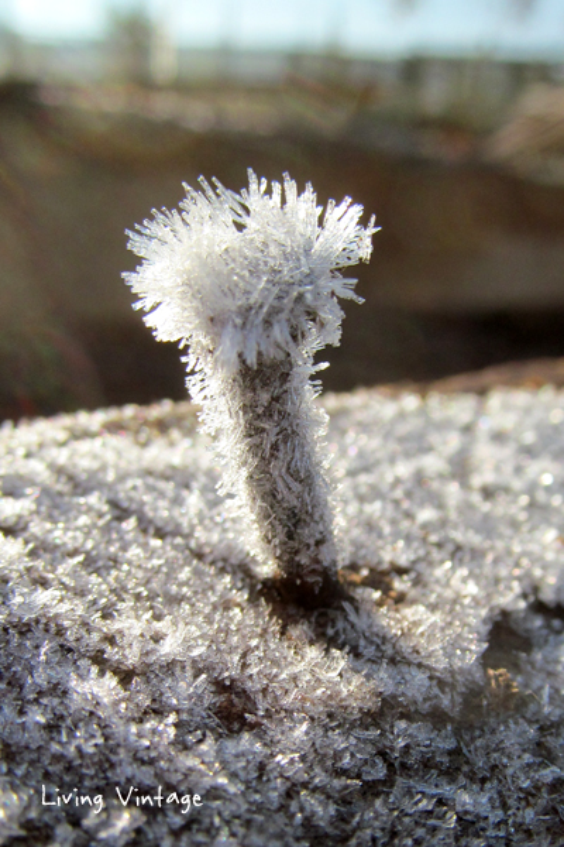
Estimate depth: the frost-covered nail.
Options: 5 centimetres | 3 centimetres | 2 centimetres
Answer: 5 centimetres
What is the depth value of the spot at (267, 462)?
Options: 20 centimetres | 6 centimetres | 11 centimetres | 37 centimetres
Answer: 6 centimetres
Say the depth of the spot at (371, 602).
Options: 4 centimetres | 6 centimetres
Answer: 6 centimetres
